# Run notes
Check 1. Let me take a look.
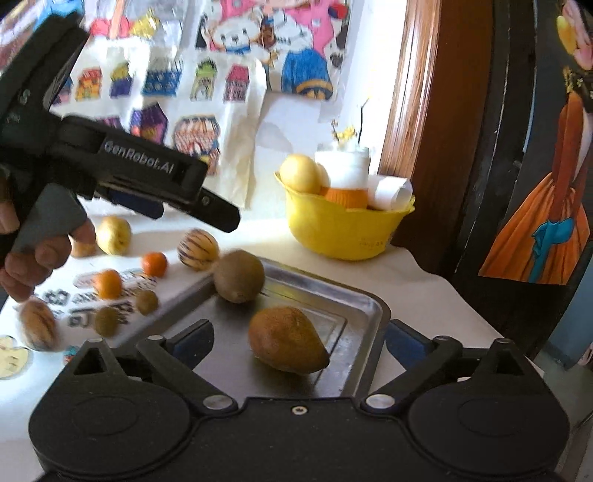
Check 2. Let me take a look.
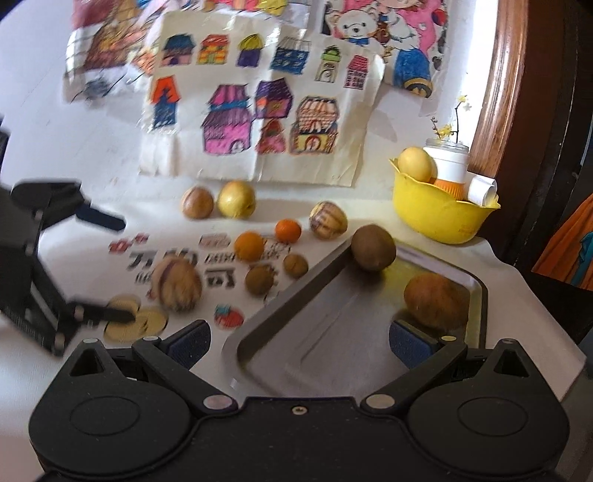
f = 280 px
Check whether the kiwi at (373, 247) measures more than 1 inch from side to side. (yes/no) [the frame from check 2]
yes
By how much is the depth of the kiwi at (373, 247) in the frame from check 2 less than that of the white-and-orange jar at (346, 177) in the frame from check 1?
2.1 inches
